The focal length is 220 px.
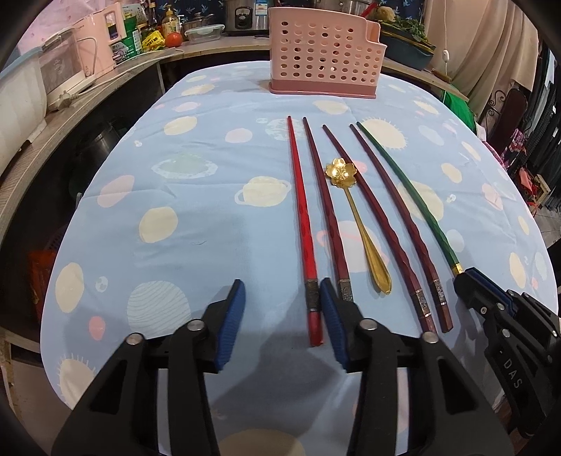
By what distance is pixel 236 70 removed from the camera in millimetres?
376

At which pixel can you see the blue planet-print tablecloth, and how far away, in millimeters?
(196, 225), 149 millimeters

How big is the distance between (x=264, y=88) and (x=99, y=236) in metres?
0.312

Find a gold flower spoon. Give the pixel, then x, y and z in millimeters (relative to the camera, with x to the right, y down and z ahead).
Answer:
(358, 218), at (58, -7, 156)

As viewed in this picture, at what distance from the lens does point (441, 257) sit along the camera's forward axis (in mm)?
137

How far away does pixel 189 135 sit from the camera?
0.705 ft

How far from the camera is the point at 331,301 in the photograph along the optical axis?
0.097m

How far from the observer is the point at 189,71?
0.531 meters

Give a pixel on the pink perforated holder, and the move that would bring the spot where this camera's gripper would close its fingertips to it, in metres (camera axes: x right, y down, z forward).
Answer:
[324,49], offset (0.063, -0.289, 0.096)

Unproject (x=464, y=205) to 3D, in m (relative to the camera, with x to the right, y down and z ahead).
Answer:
(0.199, -0.024, 0.170)

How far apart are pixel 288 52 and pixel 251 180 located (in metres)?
0.219

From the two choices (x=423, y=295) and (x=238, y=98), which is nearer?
(x=423, y=295)

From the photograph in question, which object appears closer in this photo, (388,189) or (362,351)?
(362,351)

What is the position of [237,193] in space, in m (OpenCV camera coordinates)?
(-0.034, -0.027, 0.166)

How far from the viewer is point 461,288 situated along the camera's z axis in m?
0.116

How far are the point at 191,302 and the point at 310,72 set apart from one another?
0.325m

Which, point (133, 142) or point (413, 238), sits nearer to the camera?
point (413, 238)

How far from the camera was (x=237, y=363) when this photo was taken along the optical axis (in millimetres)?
100

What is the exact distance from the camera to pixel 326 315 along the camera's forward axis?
0.102m

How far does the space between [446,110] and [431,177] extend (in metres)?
0.373
